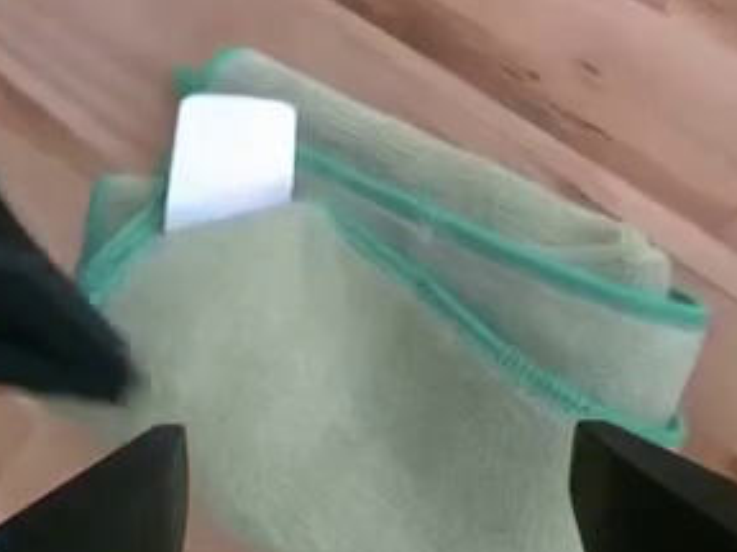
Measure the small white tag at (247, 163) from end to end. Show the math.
Actual span ≈ 3.8 cm
Opposite edges: (170, 163), (295, 163)
Span in the image = 295 - 170 = 125 px
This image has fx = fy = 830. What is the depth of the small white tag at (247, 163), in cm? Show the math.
Depth = focal length × actual span / span in the image = 830 × 3.8 / 125 = 25.2 cm
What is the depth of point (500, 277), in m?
0.23
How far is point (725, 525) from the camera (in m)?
0.07
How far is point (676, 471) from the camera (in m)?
0.09
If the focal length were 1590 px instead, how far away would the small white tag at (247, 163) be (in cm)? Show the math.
Depth = focal length × actual span / span in the image = 1590 × 3.8 / 125 = 48.3 cm
